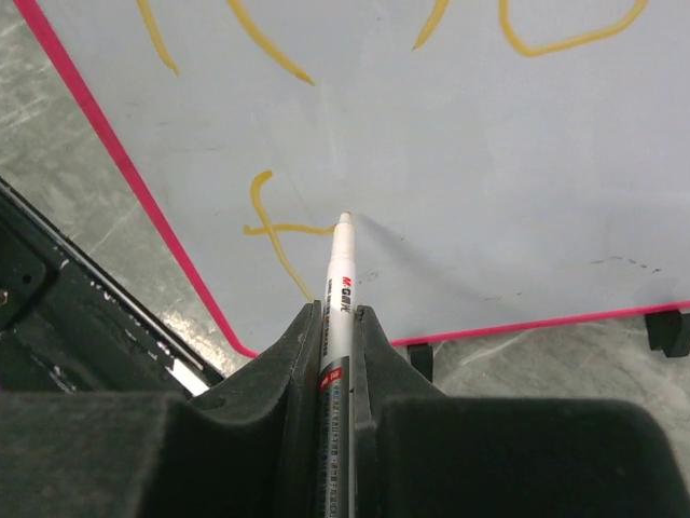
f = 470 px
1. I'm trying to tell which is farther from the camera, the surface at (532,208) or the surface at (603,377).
The surface at (603,377)
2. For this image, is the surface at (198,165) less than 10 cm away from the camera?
No
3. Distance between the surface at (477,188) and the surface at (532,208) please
~3.0 cm
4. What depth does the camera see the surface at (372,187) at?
~18.9 cm
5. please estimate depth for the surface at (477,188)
~19.2 cm
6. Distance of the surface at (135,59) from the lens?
~14.9 cm
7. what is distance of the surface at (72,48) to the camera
~14.3 cm
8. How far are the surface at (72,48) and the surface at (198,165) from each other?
~5.4 cm
